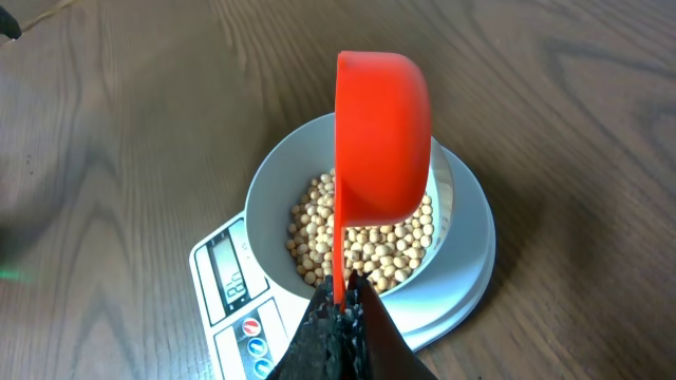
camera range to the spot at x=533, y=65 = 29.2 centimetres
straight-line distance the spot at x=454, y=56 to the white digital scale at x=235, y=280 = 27.9 centimetres
